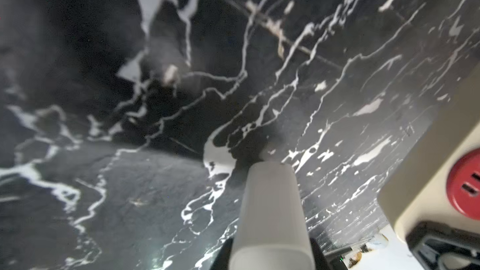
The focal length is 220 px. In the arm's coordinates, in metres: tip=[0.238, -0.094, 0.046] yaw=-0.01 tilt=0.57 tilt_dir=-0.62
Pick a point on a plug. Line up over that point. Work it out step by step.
Plug: at (270, 239)
Spot straight below the gripper: (237, 175)
Gap right in the image ~ -0.003 m
Gap up in the image ~ 0.027 m, after correcting for the viewing angle (in raw pixels, the point is below the landing spot)
Image right, in the arm's axes = (cos(yaw), sin(yaw)) = (cos(-0.01), sin(-0.01)) = (1.000, -0.010)
Image up, in the arm's axes = (-sin(yaw), cos(yaw)) = (0.010, 1.000)
Move = gap right * image right + gap up * image up = -0.003 * (1.000, -0.010) + 0.027 * (0.010, 1.000) = (-0.003, 0.027) m
Goal = tip + move = (0.238, -0.094) + (-0.003, 0.027) = (0.235, -0.067) m
Distance to move = sqrt((-0.003)**2 + 0.027**2) = 0.027 m
Lined up before moving (within 0.02 m)? 0.027 >= 0.02, so no
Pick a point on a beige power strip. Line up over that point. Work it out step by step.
Beige power strip: at (443, 143)
Spot straight below the gripper: (237, 175)
Gap right in the image ~ 0.094 m
Gap up in the image ~ 0.017 m
Image right, in the arm's axes = (cos(yaw), sin(yaw)) = (cos(-0.01), sin(-0.01)) = (1.000, -0.010)
Image up, in the arm's axes = (-sin(yaw), cos(yaw)) = (0.010, 1.000)
Move = gap right * image right + gap up * image up = 0.094 * (1.000, -0.010) + 0.017 * (0.010, 1.000) = (0.094, 0.016) m
Goal = tip + move = (0.238, -0.094) + (0.094, 0.016) = (0.332, -0.078) m
Distance to move = sqrt(0.094**2 + 0.016**2) = 0.095 m
Lined up before moving (within 0.02 m)? 0.095 >= 0.02, so no
